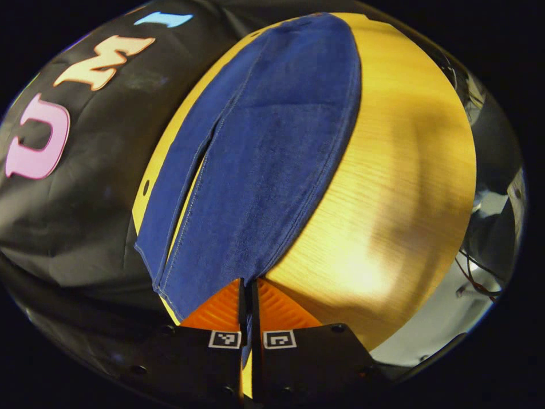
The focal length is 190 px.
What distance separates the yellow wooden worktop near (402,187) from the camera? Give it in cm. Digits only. 9.4
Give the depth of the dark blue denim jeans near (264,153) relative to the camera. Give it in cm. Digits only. 16.9
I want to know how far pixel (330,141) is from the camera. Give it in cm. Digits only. 12.8
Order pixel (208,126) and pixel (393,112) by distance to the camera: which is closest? pixel (393,112)
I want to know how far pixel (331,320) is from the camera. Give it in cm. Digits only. 9.6
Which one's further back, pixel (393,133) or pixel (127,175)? pixel (127,175)
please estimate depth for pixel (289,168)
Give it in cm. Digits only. 14.7
